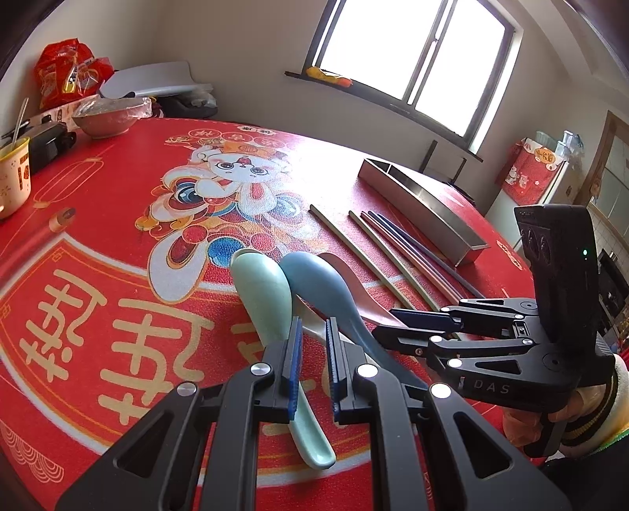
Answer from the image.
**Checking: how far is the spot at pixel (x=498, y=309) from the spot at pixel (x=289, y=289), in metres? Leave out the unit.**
0.164

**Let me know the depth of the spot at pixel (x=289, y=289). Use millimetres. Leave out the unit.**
153

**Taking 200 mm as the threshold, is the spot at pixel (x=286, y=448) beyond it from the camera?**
No.

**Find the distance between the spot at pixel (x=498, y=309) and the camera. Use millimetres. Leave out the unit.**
148

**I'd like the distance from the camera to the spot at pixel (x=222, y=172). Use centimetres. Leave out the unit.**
30.8

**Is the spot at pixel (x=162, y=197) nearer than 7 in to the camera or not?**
No.

